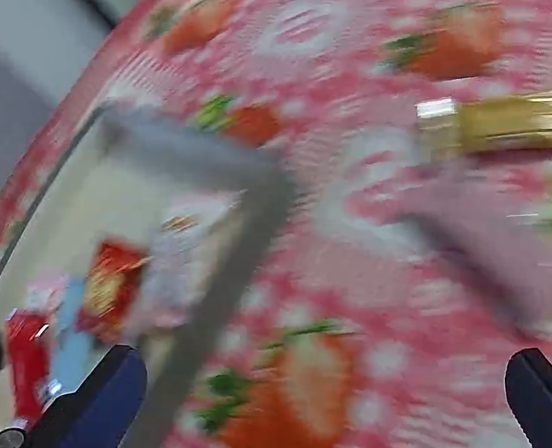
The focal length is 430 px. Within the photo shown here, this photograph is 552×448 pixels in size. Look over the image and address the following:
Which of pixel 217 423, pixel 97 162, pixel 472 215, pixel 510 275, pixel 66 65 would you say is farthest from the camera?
pixel 66 65

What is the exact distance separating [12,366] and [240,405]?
17.1cm

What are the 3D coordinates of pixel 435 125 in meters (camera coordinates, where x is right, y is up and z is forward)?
(0.085, 0.054, 0.217)

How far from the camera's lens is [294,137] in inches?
10.61

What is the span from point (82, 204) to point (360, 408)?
0.897 ft

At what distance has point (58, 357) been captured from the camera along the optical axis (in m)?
0.252

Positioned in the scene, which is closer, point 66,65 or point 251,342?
point 251,342

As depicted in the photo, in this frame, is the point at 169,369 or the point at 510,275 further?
the point at 169,369

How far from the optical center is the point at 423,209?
0.678 feet

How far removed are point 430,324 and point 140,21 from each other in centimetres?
36.0

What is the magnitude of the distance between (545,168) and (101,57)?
1.178ft

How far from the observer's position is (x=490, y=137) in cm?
19.6

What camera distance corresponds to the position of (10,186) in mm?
322

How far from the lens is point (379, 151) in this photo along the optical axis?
0.236 m

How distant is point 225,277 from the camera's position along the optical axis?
0.213 m

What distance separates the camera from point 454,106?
21.2 cm

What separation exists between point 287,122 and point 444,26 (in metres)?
0.128

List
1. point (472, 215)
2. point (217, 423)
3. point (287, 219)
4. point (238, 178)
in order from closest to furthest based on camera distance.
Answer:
point (472, 215), point (217, 423), point (287, 219), point (238, 178)

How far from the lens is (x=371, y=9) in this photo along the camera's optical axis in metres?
0.298

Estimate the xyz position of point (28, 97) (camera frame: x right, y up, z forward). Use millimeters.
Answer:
(-812, 404, 1197)

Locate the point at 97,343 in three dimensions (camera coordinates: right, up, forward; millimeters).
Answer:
(-118, -77, 259)

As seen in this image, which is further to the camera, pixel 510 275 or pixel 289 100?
pixel 289 100

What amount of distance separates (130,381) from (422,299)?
0.455ft
